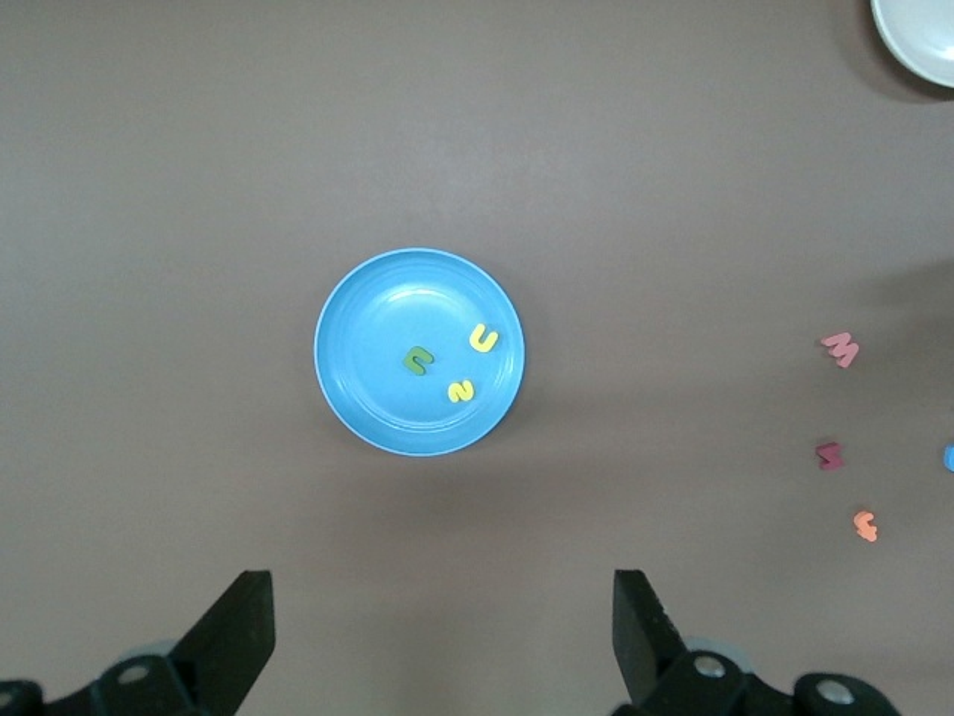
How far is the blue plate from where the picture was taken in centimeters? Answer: around 56.5 centimeters
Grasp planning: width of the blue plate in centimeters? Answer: around 19.6 centimeters
